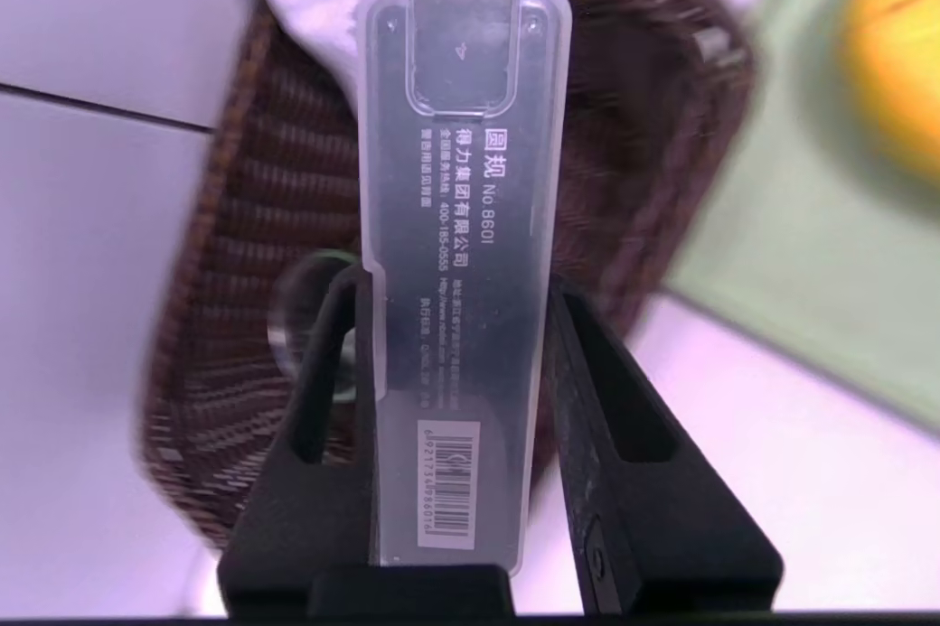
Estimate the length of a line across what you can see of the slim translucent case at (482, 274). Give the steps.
True span ≈ 4.5 cm
Edge pixels: (366, 271), (547, 276)
Apparent span = √((547 - 366)² + (276 - 271)²) = 181 px
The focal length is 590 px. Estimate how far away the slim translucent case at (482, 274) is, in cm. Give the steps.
Distance = focal length × true span / apparent span = 590 × 4.5 / 181 = 14.7 cm
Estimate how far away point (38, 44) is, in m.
0.199
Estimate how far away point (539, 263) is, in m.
0.143
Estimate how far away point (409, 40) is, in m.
0.127
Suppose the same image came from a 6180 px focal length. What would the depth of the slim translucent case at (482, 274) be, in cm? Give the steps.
Distance = focal length × true span / apparent span = 6180 × 4.5 / 181 = 153.6 cm
